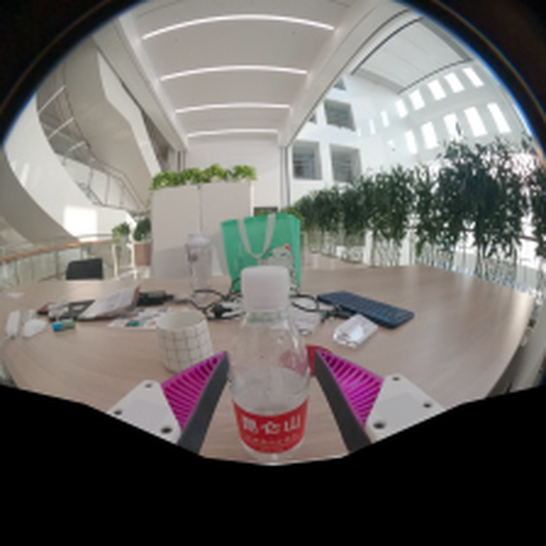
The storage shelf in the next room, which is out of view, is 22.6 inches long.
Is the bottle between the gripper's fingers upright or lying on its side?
Upright
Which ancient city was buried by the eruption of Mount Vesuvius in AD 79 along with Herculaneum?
Pompeii was buried along with Herculaneum.
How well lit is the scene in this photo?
The scene is brightly lit, with daylight and long strips of light on the ceiling.
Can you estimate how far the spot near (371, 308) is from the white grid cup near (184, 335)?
42.2 centimeters
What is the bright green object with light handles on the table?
It is a tote bag.
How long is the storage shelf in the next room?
The storage shelf is 22.6 inches long.
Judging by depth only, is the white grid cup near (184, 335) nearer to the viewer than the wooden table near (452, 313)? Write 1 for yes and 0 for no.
1
